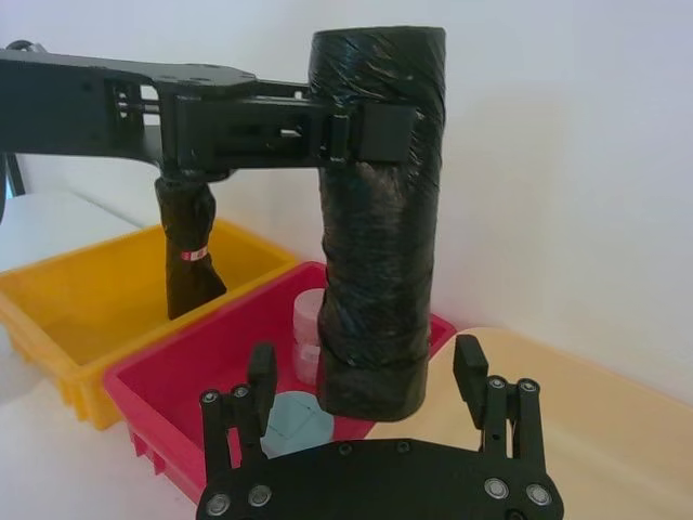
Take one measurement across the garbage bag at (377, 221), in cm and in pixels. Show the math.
Actual size ≈ 14.7 cm
Edges: (377, 28), (377, 419)
Apparent size = 419 - 28 = 391 px
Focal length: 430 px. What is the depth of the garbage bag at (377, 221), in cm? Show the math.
Distance = focal length * actual size / apparent size = 430 * 14.7 / 391 = 16.2 cm
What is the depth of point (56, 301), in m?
0.426
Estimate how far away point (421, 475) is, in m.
0.105
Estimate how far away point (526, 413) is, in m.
0.139
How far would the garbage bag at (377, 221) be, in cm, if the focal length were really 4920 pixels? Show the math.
Distance = focal length * actual size / apparent size = 4920 * 14.7 / 391 = 185.0 cm
